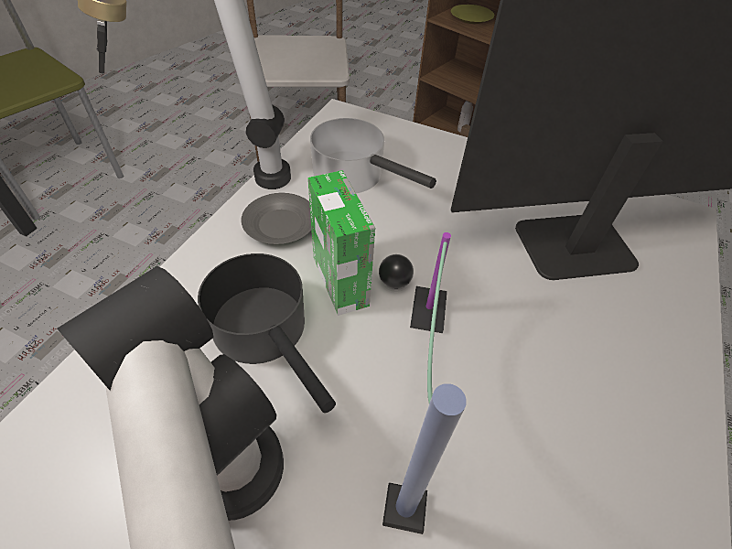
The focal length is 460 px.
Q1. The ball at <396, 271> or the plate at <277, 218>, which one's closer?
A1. The ball sits closer.

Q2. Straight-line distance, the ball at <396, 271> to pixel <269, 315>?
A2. Roughly 24.6 cm.

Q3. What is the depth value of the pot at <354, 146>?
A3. That's 116.1 cm.

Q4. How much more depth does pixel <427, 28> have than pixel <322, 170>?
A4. It's 70.4 cm farther away.

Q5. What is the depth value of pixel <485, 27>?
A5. It's about 168.5 cm away.

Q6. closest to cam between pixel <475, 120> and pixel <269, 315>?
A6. pixel <475, 120>

